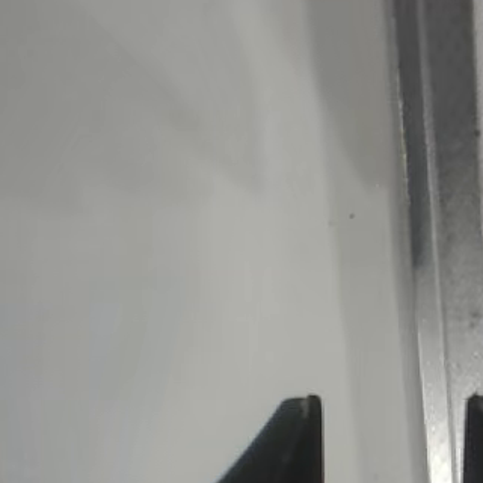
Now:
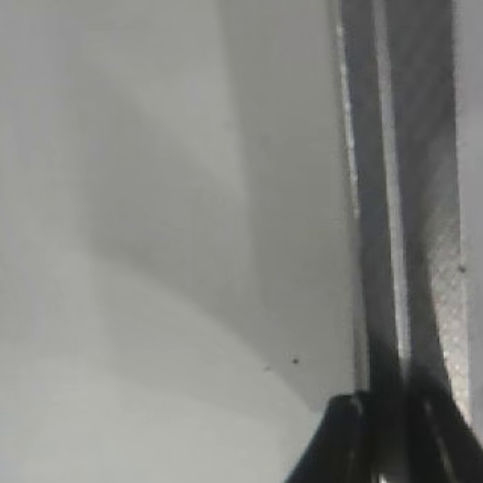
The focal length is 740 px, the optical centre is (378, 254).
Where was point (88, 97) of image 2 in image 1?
[210, 5]
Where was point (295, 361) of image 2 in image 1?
[350, 214]
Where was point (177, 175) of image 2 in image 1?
[269, 64]
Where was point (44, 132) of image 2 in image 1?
[178, 30]
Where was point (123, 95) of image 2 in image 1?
[234, 4]
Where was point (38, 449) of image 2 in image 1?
[158, 280]
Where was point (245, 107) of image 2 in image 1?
[319, 14]
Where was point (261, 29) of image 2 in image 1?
out of view
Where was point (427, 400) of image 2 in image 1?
on the gripper
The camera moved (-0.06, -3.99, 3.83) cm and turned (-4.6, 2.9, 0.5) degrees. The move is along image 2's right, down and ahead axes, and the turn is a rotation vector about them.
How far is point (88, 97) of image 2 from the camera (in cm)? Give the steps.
In image 1: (210, 5)
Lens distortion: small
Corrected for the turn = (210, 5) rotated by (4.6, -2.9, -0.5) degrees = (162, -65)
Parallax in y = -65 - 97 = -162 px
Pixels from centre = -65 - 254 = -319 px
Depth = (focal length * move down - pixels from centre * move ahead) / parallax = (740 * (-3.99) - (-319) * 3.83) / (-162) = (-2952.6 - (-1221.77)) / (-162) = -1730.83 / (-162) = 10.7 cm
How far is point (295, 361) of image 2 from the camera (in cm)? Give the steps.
In image 1: (350, 214)
Lens distortion: small
Corrected for the turn = (350, 214) rotated by (4.6, -2.9, -0.5) degrees = (311, 154)
Parallax in y = 154 - 361 = -207 px
Pixels from centre = 154 - 254 = -100 px
Depth = (focal length * move down - pixels from centre * move ahead) / parallax = (740 * (-3.99) - (-100) * 3.83) / (-207) = (-2952.6 - (-383)) / (-207) = -2569.6 / (-207) = 12.4 cm
